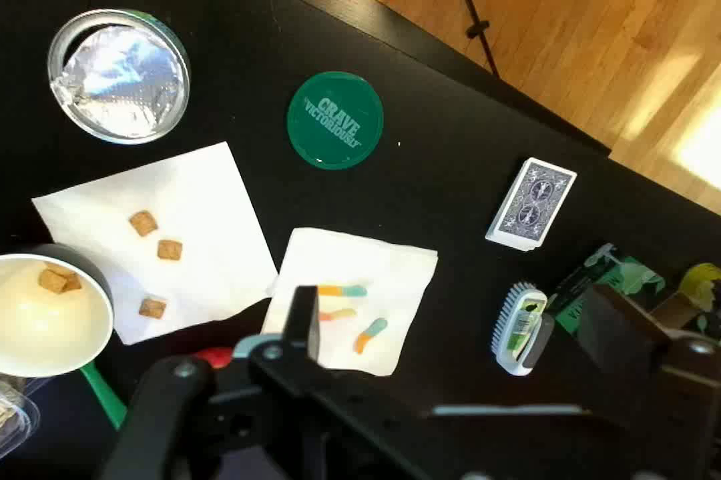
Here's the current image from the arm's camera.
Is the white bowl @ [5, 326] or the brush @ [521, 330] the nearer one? That's the white bowl.
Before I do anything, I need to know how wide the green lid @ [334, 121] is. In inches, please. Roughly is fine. That'd be about 3 inches.
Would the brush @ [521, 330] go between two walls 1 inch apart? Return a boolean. false
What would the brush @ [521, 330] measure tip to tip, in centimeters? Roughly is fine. Best guess, 10 centimeters.
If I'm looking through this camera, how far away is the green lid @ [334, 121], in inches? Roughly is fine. 17 inches.
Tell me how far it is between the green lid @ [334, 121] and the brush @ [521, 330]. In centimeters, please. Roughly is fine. About 33 centimeters.
